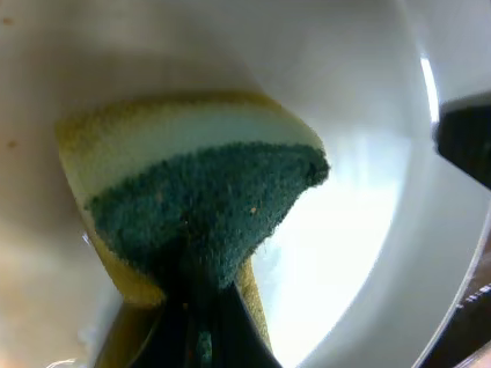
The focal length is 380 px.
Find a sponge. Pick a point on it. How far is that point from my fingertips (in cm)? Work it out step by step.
Where the fingertips would meet: pixel (205, 293), depth ≈ 9.5 cm
Sponge: pixel (192, 166), depth ≈ 9.0 cm
Ahead = object depth - fingertip depth = 9.0 - 9.5 = -0.5 cm
Right of the fingertips ≈ -0.3 cm
Down from the fingertips ≈ -3.2 cm
Total distance = sqrt(ahead^2 + right^2 + down^2) = sqrt((-0.5)^2 + (-0.3)^2 + (-3.2)^2) = 3.3 cm
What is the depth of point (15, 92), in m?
0.08
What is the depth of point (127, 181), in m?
0.09
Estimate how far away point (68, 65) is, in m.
0.08
